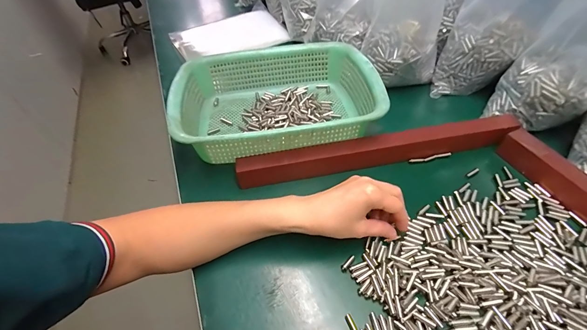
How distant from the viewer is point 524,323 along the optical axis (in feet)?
0.883

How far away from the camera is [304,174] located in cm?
40.7

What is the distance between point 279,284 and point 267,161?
6.02 inches

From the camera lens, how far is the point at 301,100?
1.694 feet

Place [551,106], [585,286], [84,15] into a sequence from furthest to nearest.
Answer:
[84,15] > [551,106] > [585,286]

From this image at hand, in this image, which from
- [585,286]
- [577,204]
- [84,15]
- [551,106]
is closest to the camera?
[585,286]

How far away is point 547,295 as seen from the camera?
0.940ft

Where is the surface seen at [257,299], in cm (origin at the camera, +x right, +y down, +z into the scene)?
(-3.8, 14.1, 30.7)

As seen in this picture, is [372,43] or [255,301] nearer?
[255,301]

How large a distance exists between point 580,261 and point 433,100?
0.322 meters

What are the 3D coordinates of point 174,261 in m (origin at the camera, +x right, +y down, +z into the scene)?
(-0.127, 0.103, 0.311)

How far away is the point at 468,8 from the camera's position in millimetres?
470

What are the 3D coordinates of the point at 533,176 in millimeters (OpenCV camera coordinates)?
(318, 16, 389)

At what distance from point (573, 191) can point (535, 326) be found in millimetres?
187

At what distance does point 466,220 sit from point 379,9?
36.5 centimetres

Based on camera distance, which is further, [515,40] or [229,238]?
[515,40]

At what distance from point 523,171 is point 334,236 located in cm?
28.9

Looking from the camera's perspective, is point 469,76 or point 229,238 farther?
point 469,76

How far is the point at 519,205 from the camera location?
0.362 m

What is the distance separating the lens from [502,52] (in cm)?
44.7

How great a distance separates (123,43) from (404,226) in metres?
2.348

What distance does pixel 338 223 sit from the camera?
1.001 ft

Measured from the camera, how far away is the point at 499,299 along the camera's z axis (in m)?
0.285
